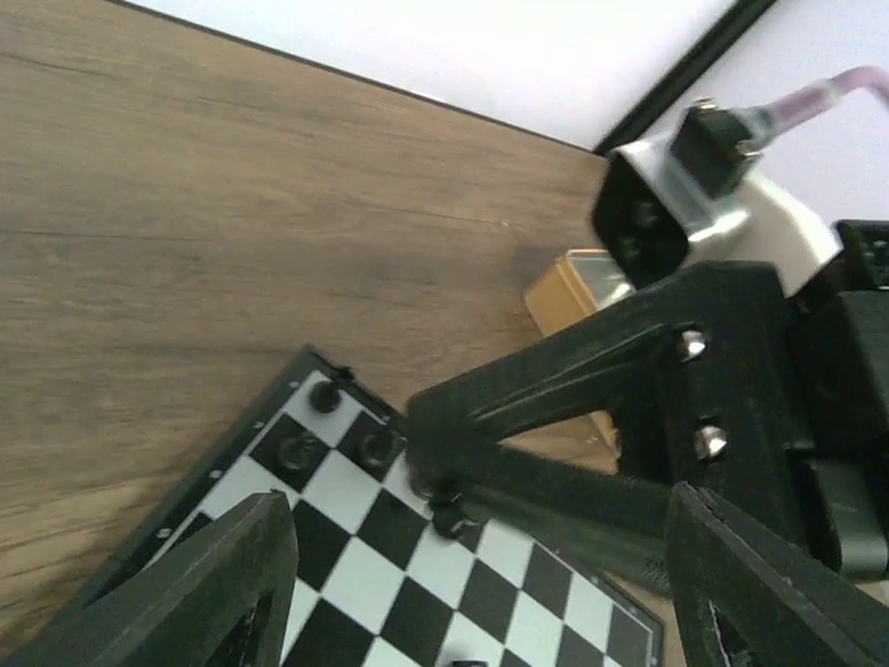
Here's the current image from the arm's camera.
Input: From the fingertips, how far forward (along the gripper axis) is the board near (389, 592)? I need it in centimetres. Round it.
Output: 12 cm
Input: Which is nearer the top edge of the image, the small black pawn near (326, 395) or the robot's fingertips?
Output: the small black pawn near (326, 395)
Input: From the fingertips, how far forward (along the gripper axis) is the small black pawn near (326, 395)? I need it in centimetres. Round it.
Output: 19 cm
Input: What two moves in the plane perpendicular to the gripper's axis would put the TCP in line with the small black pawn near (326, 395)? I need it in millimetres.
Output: 80 mm to the left, 98 mm down
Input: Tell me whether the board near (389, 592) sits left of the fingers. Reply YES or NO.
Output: YES
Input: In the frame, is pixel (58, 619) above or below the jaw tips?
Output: below
